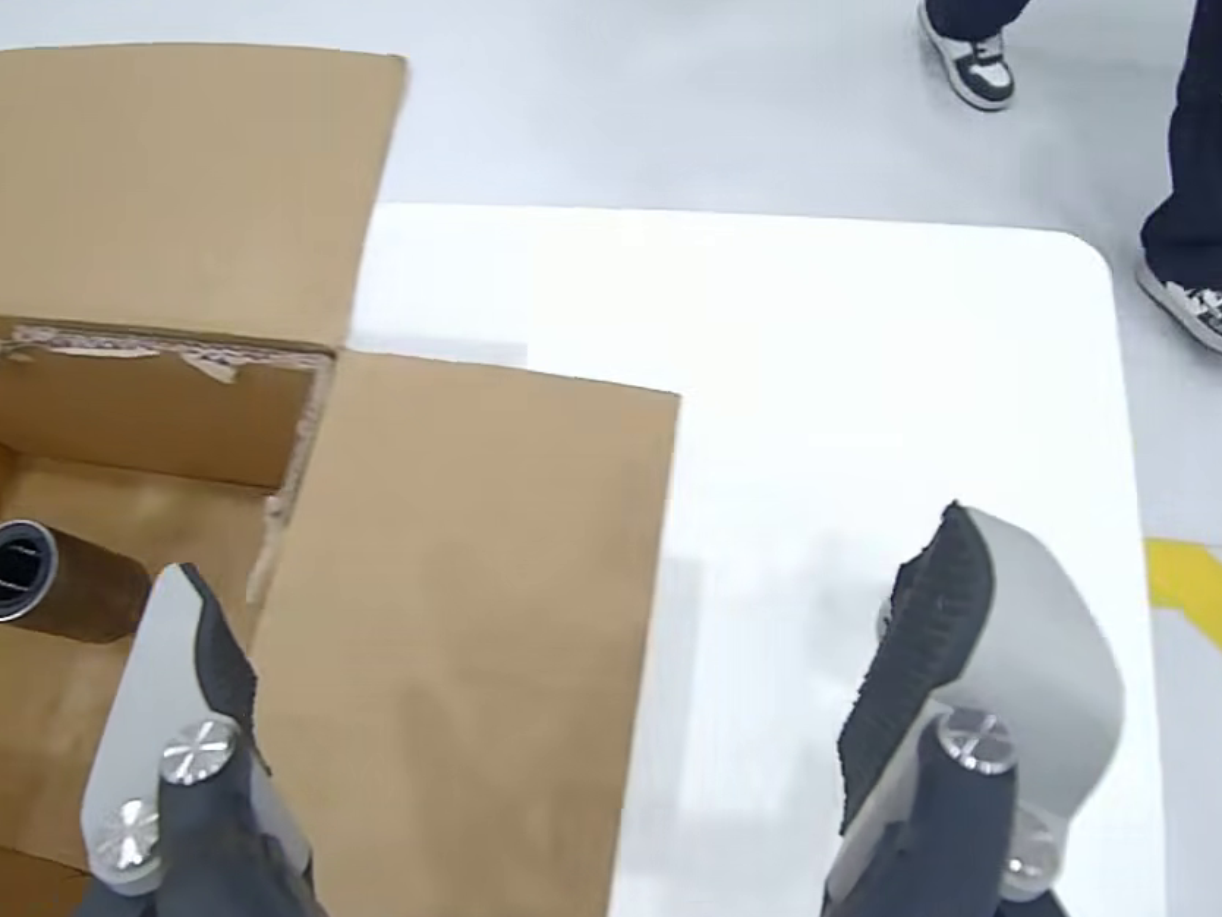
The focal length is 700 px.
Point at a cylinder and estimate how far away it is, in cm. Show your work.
Pixel: (52, 585)
Edge pixels: (40, 631), (72, 535)
Size in pixels = sqrt((72 - 40)^2 + (631 - 535)^2) = 101 px
Real size ≈ 4.8 cm
Depth = focal length * real size / size in pixels = 700 * 4.8 / 101 = 33.3 cm
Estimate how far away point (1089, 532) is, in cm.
35.1
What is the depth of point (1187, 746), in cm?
81.7
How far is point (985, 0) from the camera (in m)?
1.180
